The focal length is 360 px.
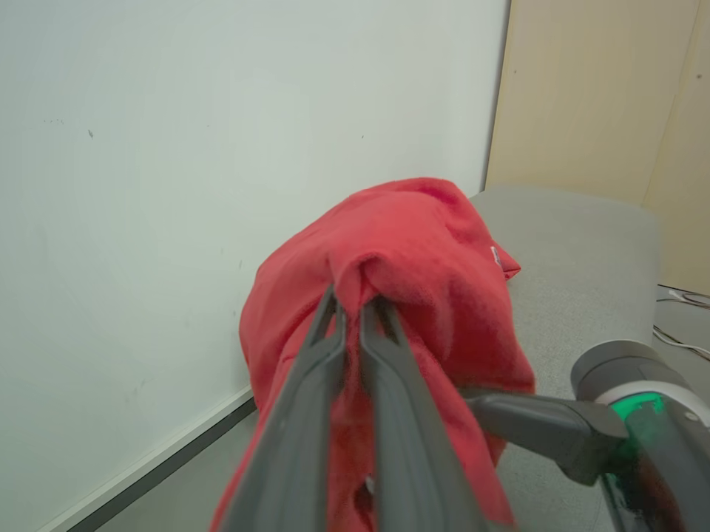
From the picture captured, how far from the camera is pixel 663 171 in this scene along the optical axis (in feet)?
3.591

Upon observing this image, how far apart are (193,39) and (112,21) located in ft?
0.365

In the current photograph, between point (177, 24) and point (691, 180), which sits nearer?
point (177, 24)

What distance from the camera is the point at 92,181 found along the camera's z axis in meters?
0.457

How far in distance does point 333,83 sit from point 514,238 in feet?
1.670

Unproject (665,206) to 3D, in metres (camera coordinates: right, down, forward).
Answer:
(0.979, -0.188, 1.130)

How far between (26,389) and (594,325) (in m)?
0.792

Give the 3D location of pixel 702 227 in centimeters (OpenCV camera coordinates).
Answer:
(108.0, -12.2, 110.5)

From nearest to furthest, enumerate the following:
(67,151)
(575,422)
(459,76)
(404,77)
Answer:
(575,422) < (67,151) < (404,77) < (459,76)

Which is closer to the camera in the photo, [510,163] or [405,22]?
[405,22]

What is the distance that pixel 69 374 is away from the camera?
479 millimetres

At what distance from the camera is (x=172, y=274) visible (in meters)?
0.578

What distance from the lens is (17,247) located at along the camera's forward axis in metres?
0.405

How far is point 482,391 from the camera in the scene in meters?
0.166

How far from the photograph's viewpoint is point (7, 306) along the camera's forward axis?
40.6 centimetres

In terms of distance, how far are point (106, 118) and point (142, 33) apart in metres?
0.122

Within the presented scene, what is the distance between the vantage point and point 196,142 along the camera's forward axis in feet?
1.843
